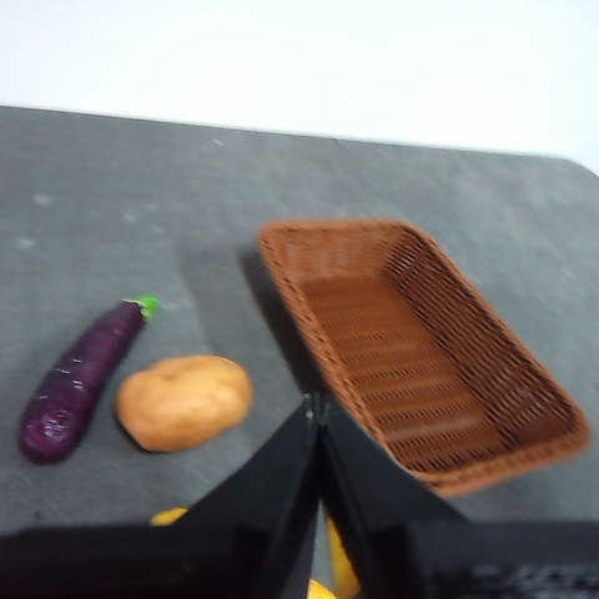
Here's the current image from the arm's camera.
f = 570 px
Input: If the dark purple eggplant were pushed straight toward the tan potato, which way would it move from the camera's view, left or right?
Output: right
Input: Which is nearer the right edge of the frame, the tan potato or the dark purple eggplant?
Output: the tan potato
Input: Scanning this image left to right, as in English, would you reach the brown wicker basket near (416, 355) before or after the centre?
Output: after
